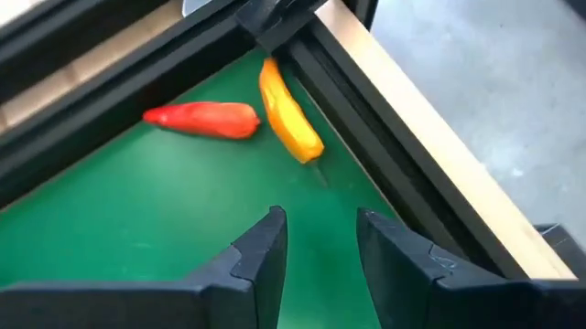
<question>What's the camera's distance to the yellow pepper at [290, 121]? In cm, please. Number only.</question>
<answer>12.6</answer>
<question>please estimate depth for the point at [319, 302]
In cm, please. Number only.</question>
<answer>12.4</answer>
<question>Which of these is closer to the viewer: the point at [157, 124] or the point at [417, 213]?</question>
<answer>point at [417, 213]</answer>
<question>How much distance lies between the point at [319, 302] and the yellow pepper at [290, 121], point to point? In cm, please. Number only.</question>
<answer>7.7</answer>
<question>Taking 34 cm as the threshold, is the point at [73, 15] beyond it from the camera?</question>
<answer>no</answer>
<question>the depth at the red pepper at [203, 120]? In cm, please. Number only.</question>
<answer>13.3</answer>
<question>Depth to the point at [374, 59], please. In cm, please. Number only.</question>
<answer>14.5</answer>
